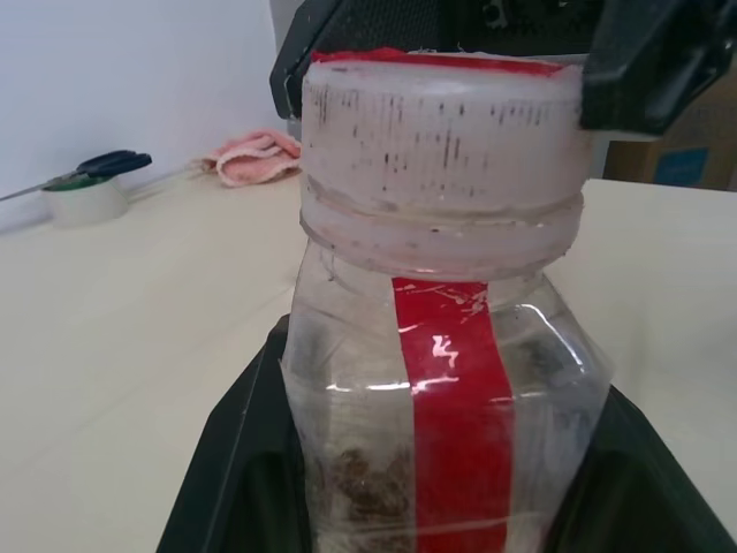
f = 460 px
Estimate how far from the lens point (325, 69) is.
roughly 5.8 centimeters
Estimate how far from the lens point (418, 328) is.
roughly 6.0 centimeters
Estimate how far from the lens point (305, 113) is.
roughly 6.1 centimeters
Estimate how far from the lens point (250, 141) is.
roughly 66.4 centimeters
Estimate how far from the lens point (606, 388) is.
roughly 6.4 centimeters
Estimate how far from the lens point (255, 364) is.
roughly 7.5 centimeters
